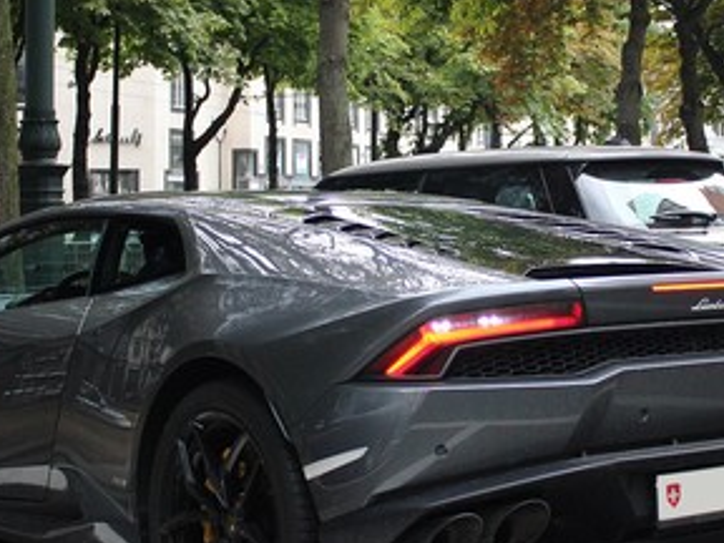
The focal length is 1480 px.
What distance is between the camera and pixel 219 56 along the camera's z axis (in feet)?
101

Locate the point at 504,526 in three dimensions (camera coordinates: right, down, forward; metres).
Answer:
(0.36, 0.65, 3.77)

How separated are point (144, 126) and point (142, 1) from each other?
39.4 meters

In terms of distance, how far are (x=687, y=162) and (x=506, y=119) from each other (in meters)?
41.2

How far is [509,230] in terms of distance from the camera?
482 cm

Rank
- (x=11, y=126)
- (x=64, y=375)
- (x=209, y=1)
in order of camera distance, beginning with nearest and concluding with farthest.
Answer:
(x=64, y=375) < (x=11, y=126) < (x=209, y=1)

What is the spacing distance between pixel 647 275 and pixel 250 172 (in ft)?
216

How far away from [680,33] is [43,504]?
22.7 metres

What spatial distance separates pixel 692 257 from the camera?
14.8 feet

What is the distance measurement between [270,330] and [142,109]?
6114 centimetres

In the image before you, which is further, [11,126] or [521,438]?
[11,126]

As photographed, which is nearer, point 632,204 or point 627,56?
point 632,204

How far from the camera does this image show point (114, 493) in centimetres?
457

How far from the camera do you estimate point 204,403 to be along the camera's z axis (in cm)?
422

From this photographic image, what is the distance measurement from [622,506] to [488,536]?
37 cm

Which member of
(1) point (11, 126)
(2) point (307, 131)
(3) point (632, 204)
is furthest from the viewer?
(2) point (307, 131)

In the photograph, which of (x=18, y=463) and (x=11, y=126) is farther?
(x=11, y=126)

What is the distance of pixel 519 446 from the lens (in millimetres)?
3733

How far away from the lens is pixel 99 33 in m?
26.8

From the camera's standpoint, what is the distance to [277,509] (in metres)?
3.94

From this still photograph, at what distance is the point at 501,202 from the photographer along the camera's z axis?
8328 millimetres

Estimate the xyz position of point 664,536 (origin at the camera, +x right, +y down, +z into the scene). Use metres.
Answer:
(0.81, 0.71, 3.93)

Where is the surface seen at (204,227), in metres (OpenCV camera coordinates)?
(-0.50, -0.14, 4.73)
